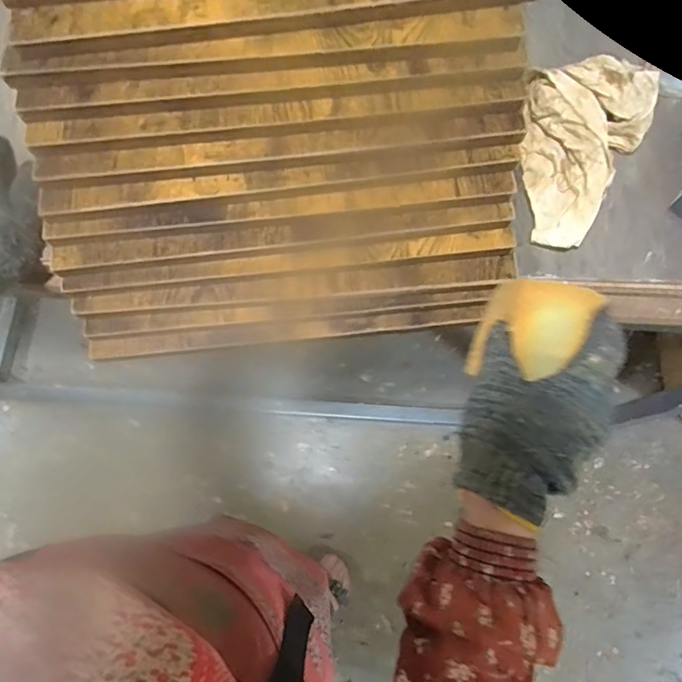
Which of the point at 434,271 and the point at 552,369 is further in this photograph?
the point at 434,271

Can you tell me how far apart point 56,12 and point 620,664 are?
1.396 metres

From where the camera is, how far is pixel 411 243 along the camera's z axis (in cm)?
37.1

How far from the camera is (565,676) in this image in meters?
1.070

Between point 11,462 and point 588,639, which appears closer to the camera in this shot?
point 588,639

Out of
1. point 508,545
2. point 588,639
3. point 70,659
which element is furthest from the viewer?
point 588,639

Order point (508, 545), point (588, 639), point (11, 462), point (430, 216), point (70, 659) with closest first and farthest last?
point (70, 659)
point (508, 545)
point (430, 216)
point (588, 639)
point (11, 462)

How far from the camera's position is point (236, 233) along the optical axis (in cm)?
36.0

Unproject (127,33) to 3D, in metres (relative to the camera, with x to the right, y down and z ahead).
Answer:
(-0.130, -0.188, 0.311)

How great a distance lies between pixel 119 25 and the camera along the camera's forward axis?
0.309 meters

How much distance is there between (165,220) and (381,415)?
3.104ft

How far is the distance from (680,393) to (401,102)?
2.553ft

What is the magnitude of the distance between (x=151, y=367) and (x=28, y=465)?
38.3 centimetres

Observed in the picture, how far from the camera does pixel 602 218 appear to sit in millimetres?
429

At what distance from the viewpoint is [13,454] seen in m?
1.289

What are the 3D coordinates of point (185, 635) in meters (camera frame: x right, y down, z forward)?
(-0.074, 0.139, 0.241)

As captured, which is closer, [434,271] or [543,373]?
[543,373]

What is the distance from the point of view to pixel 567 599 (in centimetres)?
110.3

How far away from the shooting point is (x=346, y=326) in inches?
15.64

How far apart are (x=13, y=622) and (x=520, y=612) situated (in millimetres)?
247

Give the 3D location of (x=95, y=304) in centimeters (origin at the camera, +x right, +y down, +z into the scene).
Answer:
(-18.2, -2.7, 37.6)

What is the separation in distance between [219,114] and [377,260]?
14.4cm

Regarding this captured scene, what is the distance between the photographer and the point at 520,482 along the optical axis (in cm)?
30.2
